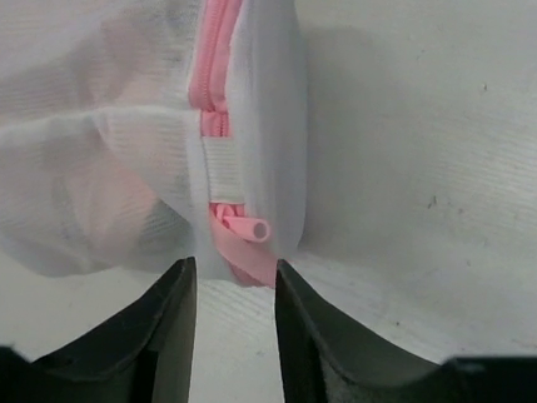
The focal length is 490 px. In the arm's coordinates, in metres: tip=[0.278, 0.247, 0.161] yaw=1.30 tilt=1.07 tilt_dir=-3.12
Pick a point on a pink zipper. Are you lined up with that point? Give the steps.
Pink zipper: at (239, 234)
Spot straight below the gripper: (358, 258)
Offset right in the image ≈ -0.008 m
Offset up in the image ≈ 0.008 m
Image right, in the arm's axes = (cos(yaw), sin(yaw)) = (cos(1.30), sin(1.30)) = (0.267, 0.964)
Image up, in the arm's axes = (-sin(yaw), cos(yaw)) = (-0.964, 0.267)
Move = offset right × image right + offset up × image up = -0.008 × (0.267, 0.964) + 0.008 × (-0.964, 0.267) = (-0.010, -0.006) m
Goal = tip + move = (0.278, 0.247) + (-0.010, -0.006) = (0.268, 0.241) m
Distance to move = √((-0.010)² + (-0.006)²) = 0.012 m
Lined up (within 0.02 m)? 0.012 < 0.02, so yes
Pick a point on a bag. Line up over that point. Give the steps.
Bag: at (124, 93)
Spot straight below the gripper: (358, 258)
Offset right in the image ≈ -0.054 m
Offset up in the image ≈ 0.064 m
Image right, in the arm's axes = (cos(yaw), sin(yaw)) = (cos(1.30), sin(1.30)) = (0.267, 0.964)
Image up, in the arm's axes = (-sin(yaw), cos(yaw)) = (-0.964, 0.267)
Move = offset right × image right + offset up × image up = -0.054 × (0.267, 0.964) + 0.064 × (-0.964, 0.267) = (-0.076, -0.035) m
Goal = tip + move = (0.278, 0.247) + (-0.076, -0.035) = (0.202, 0.212) m
Distance to move = √((-0.076)² + (-0.035)²) = 0.084 m
Lined up before moving (within 0.02 m)? 0.084 ≥ 0.02, so no
